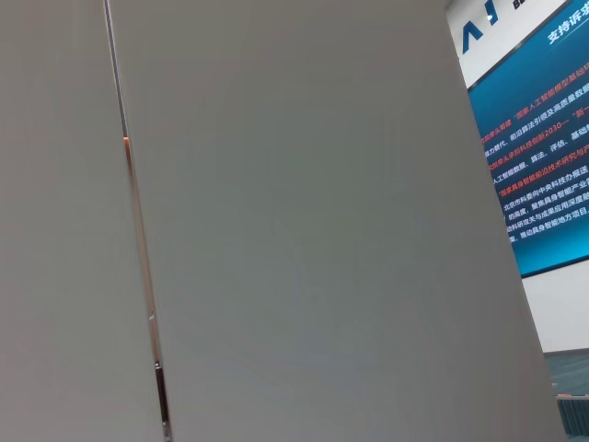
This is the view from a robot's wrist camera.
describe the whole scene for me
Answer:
The view is tilted and mostly blocked by a smooth grey surface with a narrow, reflective seam running down its left side. Past its right edge there's a white wall with a blue board or screen carrying white and red Chinese text, and dark lettering above it. A bit of something dark and ribbed shows in the bottom right corner.
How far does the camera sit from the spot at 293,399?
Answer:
18.0 inches
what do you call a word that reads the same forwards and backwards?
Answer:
It's called a palindrome.
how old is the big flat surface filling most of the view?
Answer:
Can't tell its age from a photo.
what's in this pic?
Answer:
A plain grey panel fills most of the frame, with a thin shiny seam on the left and part of a blue display with Chinese text on the right.
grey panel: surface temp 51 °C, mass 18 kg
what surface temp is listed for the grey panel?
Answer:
It's listed at 51 °C.
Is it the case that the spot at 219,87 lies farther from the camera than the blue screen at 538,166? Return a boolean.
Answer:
false
